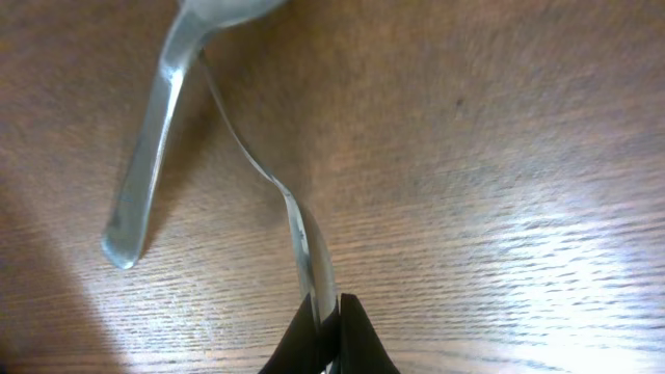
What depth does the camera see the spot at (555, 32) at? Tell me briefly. Approximately 0.091 m.
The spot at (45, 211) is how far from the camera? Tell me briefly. Looks like 0.150 m.
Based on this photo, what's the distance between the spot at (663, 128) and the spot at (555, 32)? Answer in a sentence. It comes to 0.041 m.
